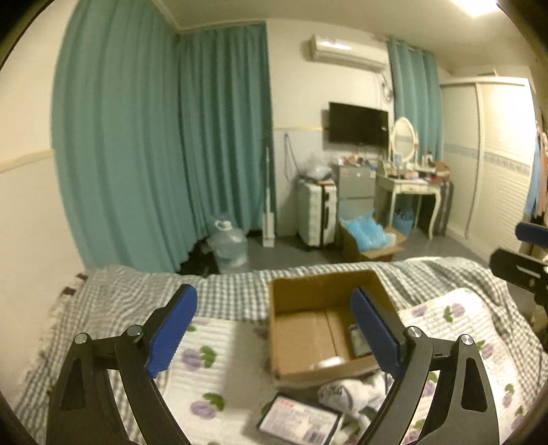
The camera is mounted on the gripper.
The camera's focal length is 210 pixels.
Q: Which is farther away in this picture, pixel (153, 289) or pixel (238, 121)? Reply in plain English.
A: Depth comparison of pixel (153, 289) and pixel (238, 121): the farther is pixel (238, 121).
Q: What is the depth value of the grey checked blanket at (233, 284)? Round it. Reply in plain English. It may not be in the frame, in which case answer none.
A: Seen from the camera, the grey checked blanket at (233, 284) lies at a depth of 53cm.
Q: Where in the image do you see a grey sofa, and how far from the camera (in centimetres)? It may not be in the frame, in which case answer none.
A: none
